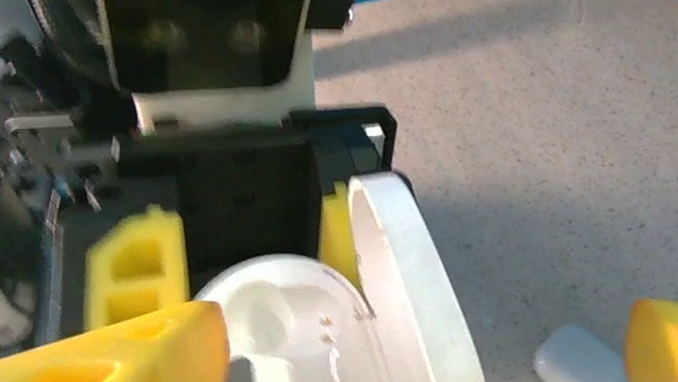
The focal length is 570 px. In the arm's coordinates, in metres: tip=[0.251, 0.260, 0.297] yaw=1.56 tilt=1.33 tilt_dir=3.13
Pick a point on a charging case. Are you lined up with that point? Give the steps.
Charging case: pixel (346, 375)
Spot straight below the gripper: (425, 330)
Error right in the image ≈ -0.016 m
Error up in the image ≈ 0.004 m
Image right, in the arm's axes = (cos(yaw), sin(yaw)) = (cos(1.56), sin(1.56)) = (0.011, 1.000)
Image up, in the arm's axes = (-sin(yaw), cos(yaw)) = (-1.000, 0.011)
Move = error right × image right + error up × image up = -0.016 × (0.011, 1.000) + 0.004 × (-1.000, 0.011) = (-0.004, -0.016) m
Target = tip + move = (0.251, 0.260) + (-0.004, -0.016) = (0.247, 0.244) m
Length of the move = √((-0.004)² + (-0.016)²) = 0.016 m
Lined up (within 0.02 m)? 0.016 < 0.02, so yes
